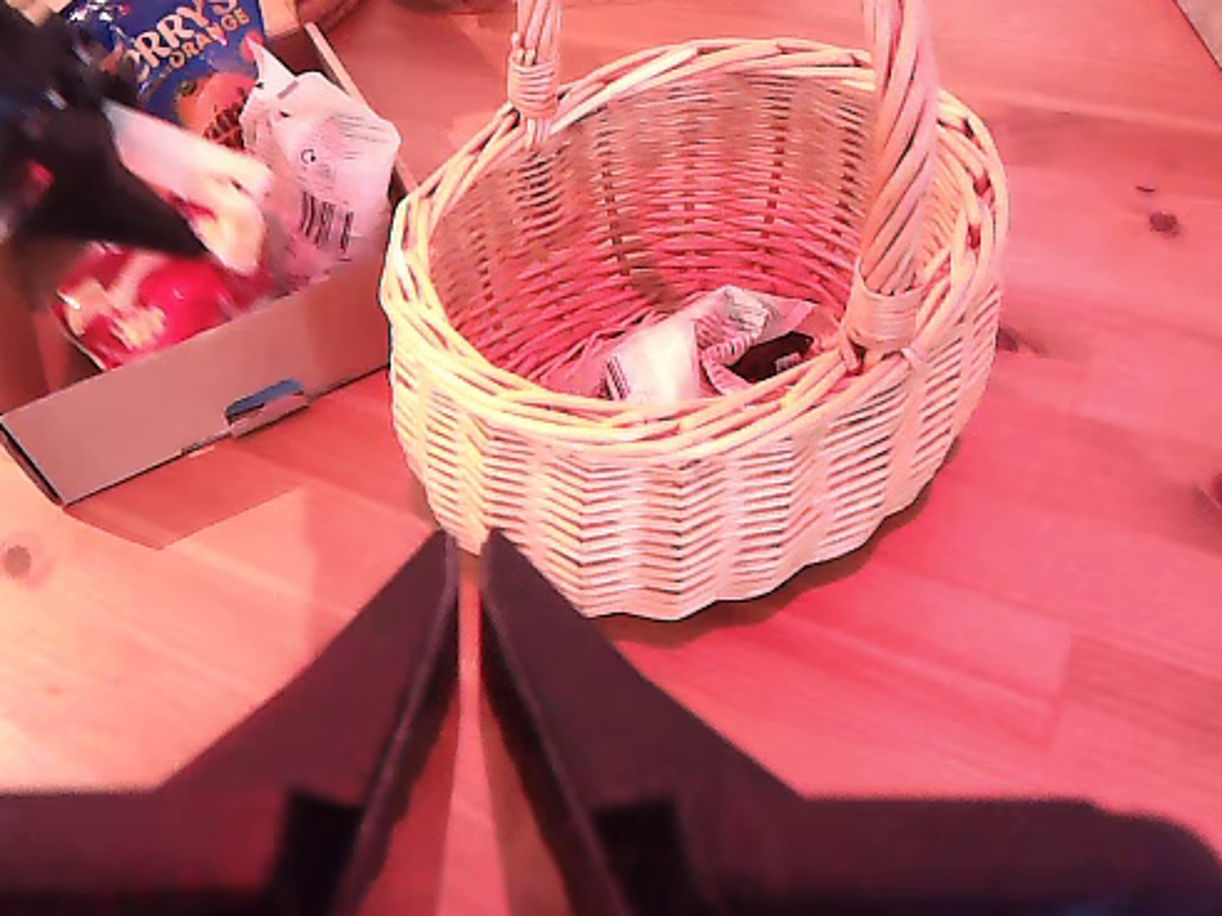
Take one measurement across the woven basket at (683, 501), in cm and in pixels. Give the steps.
Actual span: about 18.7 cm
Opposite edges: (498, 110), (999, 317)
Span in pixels = sqrt((999 - 498)^2 + (317 - 110)^2) = 542 px
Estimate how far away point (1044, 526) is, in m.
0.405
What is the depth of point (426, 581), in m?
0.115
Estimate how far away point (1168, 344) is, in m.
0.446
